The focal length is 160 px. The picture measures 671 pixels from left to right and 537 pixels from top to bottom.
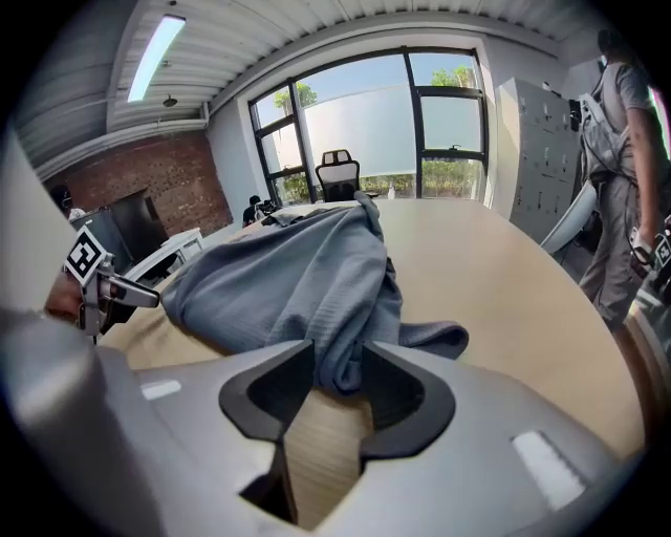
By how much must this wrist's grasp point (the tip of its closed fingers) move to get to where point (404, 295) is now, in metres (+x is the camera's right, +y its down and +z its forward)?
(0.085, -0.014, 0.080)

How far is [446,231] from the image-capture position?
12.48 inches

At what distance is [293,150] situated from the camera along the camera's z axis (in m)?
2.105

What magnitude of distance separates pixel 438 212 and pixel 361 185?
1.992m

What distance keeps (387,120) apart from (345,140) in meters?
0.616

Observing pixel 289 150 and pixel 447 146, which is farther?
pixel 289 150

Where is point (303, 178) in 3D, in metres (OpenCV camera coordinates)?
(-0.622, -1.382, 2.340)

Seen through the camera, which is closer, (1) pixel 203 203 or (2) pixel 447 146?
(2) pixel 447 146

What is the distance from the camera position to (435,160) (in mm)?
1614

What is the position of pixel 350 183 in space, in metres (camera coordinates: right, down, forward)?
(0.100, -0.916, 1.669)

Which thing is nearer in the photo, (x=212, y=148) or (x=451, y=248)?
(x=451, y=248)

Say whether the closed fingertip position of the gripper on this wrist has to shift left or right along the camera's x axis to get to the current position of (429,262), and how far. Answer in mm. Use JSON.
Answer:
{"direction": "right", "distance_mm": 146}

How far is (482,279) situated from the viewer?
179 millimetres

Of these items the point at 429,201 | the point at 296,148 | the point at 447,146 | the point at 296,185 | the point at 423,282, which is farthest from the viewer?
the point at 296,185

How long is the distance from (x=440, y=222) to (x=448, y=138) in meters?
2.052

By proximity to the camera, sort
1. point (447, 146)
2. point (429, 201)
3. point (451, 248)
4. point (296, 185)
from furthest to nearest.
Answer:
point (296, 185)
point (447, 146)
point (429, 201)
point (451, 248)

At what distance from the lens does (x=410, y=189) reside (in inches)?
77.00

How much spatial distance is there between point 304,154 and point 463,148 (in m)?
2.177

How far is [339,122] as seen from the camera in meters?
1.719

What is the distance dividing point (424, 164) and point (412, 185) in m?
0.317

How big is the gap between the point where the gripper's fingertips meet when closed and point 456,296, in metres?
0.161

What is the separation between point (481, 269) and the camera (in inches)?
7.72

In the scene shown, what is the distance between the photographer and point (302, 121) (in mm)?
1795

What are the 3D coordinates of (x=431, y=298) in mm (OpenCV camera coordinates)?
(109, 42, 175)

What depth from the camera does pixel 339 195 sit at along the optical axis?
5.625 feet

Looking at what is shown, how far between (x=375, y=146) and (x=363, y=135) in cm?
22.3
